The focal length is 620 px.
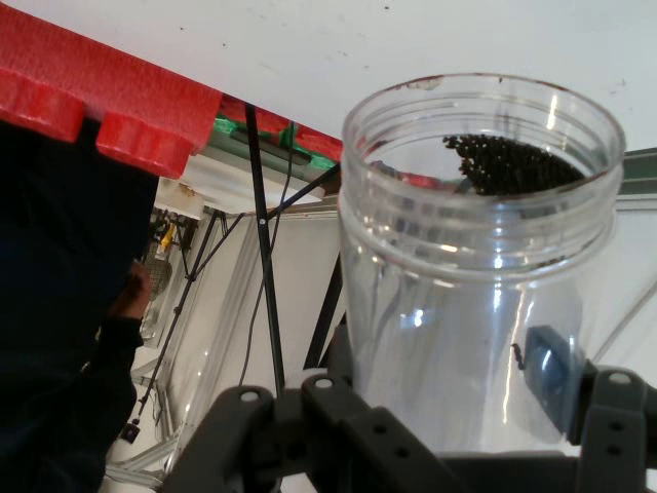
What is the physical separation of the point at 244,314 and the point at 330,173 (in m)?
1.786

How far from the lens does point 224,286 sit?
10.043ft

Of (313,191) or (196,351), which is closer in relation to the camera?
(313,191)

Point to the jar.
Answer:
(462, 297)

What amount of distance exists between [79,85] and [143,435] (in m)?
2.915

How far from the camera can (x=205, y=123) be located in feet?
2.695

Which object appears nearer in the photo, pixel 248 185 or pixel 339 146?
pixel 339 146

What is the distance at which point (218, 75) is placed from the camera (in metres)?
0.705

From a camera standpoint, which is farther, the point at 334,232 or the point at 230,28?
the point at 334,232

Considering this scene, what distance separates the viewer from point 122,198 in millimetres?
1009

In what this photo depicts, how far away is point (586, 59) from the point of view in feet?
1.331

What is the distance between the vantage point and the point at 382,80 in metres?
0.561

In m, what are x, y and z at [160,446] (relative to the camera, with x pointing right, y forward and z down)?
(-0.770, 2.871, 0.916)

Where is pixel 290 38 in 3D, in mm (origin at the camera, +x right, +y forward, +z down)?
(-33, 532, -178)

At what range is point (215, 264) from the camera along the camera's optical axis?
10.914 feet

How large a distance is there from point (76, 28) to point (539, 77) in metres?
0.512

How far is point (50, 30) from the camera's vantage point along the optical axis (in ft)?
2.472

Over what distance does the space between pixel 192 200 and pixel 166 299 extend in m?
1.712
